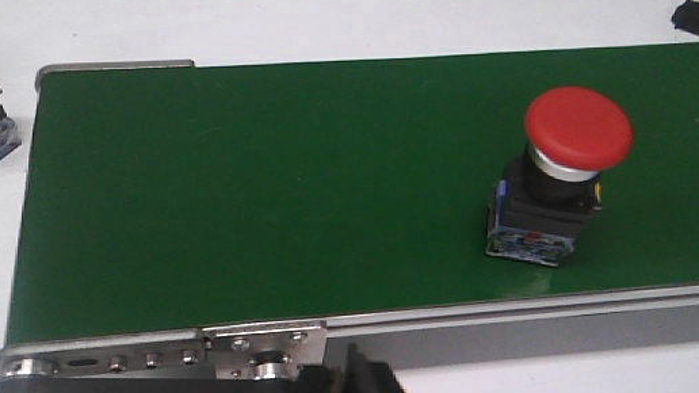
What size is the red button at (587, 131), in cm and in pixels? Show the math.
True span ≈ 3.8 cm
Edge pixels: (527, 111), (630, 145)
Span in pixels = √((630 − 527)² + (145 − 111)²) = 108 px
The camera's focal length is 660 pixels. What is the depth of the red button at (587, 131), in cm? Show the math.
Depth = focal length × true span ÷ span in pixels = 660 × 3.8 ÷ 108 = 23.2 cm
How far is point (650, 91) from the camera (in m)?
0.36
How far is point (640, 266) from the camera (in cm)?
29.8
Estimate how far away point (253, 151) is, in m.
0.32
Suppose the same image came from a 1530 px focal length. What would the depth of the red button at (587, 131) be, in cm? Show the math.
Depth = focal length × true span ÷ span in pixels = 1530 × 3.8 ÷ 108 = 53.8 cm
